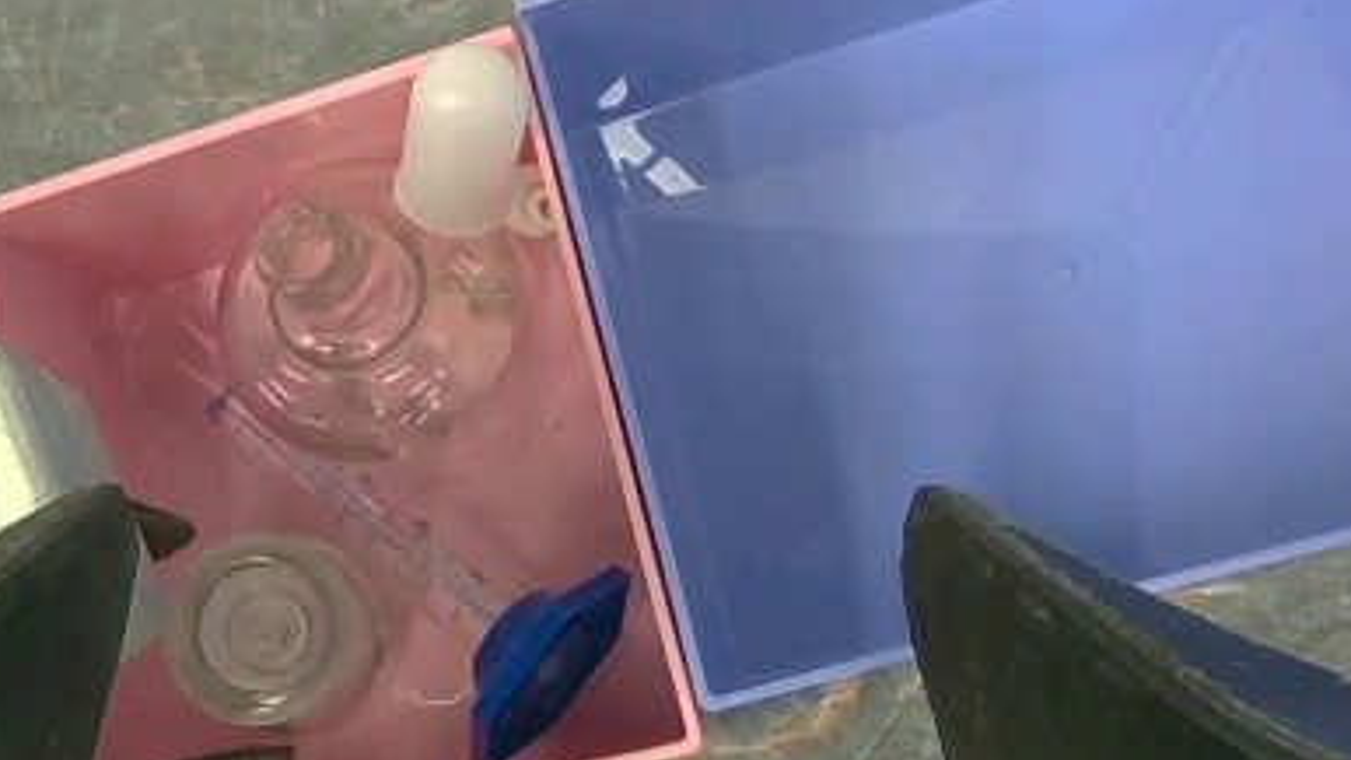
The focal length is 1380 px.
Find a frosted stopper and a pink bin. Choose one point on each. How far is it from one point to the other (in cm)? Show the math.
Frosted stopper: pixel (474, 99), depth: about 30.5 cm
Pink bin: pixel (99, 257), depth: about 38.0 cm
Difference across the image: about 11.1 cm
Depth difference = 38.0 - 30.5 = 7.5 cm
Total distance = sqrt(difference across the image^2 + depth difference^2) = sqrt(11.1^2 + 7.5^2) = 13.4 cm
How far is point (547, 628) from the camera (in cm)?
31.4
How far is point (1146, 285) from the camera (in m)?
0.345
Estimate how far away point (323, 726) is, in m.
0.365
